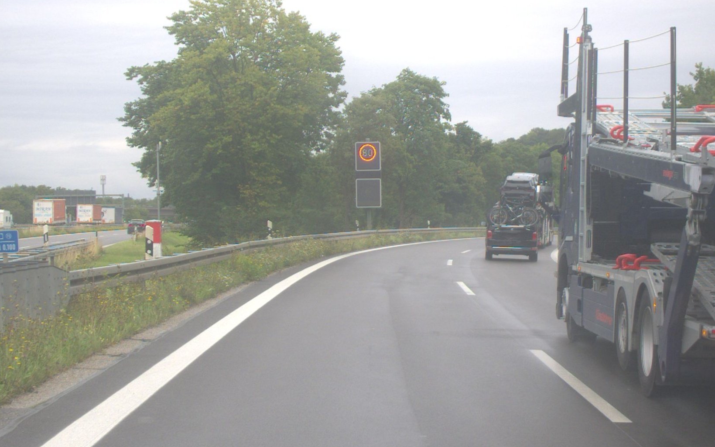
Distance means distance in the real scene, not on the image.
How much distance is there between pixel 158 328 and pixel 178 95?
31.1 meters

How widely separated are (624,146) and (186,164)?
124 ft

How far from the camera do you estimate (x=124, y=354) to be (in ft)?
51.5

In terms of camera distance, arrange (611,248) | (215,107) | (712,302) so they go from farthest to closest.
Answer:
(215,107) > (611,248) > (712,302)

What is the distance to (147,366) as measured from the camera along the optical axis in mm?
14636

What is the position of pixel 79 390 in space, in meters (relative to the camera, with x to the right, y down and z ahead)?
(-2.35, 1.40, 12.60)

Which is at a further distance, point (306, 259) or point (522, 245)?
point (522, 245)

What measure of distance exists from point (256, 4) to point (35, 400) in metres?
39.2

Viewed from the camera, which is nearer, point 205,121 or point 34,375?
point 34,375

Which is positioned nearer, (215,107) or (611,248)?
(611,248)

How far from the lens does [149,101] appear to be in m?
58.9

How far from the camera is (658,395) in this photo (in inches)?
507

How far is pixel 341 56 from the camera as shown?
5222cm

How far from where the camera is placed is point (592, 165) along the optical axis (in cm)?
1704

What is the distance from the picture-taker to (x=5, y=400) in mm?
11266

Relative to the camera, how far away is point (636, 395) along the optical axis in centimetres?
1291

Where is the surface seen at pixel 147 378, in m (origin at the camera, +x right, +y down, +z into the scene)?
(-1.93, 1.41, 13.68)

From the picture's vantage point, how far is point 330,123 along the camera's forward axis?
174 ft

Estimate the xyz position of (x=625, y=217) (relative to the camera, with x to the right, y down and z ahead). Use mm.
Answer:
(2949, -63, 16512)

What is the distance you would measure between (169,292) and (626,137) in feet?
23.6

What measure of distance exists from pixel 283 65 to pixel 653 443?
4321 cm

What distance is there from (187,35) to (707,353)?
4161 cm

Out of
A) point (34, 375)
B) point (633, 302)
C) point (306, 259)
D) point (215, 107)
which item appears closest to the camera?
point (34, 375)
